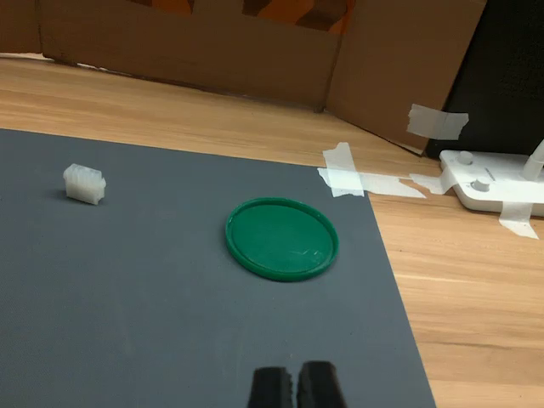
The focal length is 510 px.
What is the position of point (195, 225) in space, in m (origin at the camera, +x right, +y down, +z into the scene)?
(-0.060, 0.015, 0.393)

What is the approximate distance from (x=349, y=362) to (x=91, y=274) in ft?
0.57

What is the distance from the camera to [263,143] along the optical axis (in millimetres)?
512

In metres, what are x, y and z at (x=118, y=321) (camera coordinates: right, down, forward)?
(-0.093, 0.070, 0.312)

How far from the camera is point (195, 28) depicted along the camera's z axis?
21.26 inches

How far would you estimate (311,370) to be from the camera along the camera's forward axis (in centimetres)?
10.4

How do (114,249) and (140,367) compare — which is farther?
(114,249)

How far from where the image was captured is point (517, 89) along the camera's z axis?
50.2cm

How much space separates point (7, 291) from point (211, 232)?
140 mm

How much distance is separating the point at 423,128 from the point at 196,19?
0.847 feet

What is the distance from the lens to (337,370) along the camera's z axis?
31.3 cm

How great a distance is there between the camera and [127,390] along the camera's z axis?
0.913ft

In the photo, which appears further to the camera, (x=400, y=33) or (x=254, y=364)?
(x=400, y=33)

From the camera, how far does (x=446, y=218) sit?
0.47 m

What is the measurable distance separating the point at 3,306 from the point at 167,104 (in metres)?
0.29

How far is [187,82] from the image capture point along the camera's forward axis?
0.58 metres

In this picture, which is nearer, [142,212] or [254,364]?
[254,364]

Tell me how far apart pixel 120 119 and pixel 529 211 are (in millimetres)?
395

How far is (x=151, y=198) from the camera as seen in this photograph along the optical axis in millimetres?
410

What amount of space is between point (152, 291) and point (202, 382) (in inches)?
2.88

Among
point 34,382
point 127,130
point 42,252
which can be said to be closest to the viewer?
point 34,382

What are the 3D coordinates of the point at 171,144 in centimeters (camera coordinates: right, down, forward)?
(-9.4, -5.6, 47.8)

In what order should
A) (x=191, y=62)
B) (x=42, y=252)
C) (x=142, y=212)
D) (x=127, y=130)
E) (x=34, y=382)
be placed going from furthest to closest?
(x=191, y=62) → (x=127, y=130) → (x=142, y=212) → (x=42, y=252) → (x=34, y=382)
